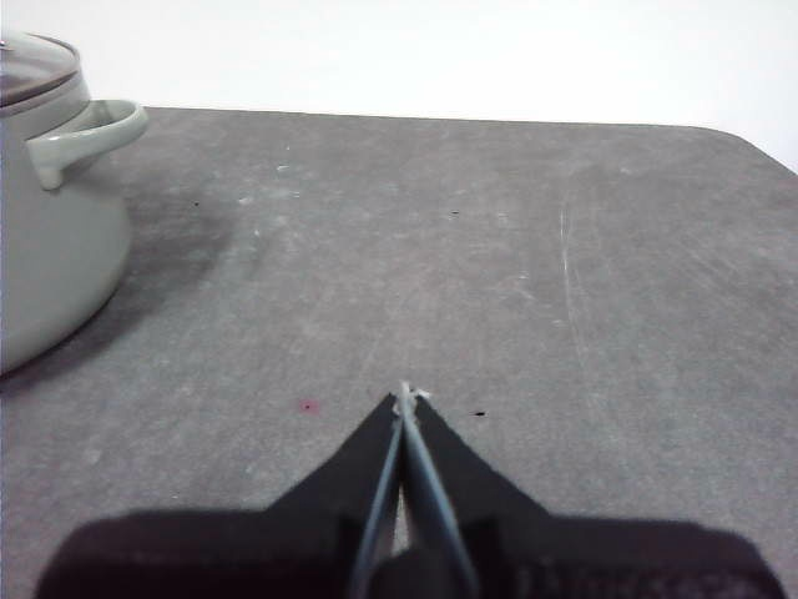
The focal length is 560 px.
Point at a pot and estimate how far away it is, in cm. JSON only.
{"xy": [65, 240], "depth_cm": 29.0}
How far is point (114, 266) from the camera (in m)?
0.332
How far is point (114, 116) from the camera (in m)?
0.313
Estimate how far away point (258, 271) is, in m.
0.403
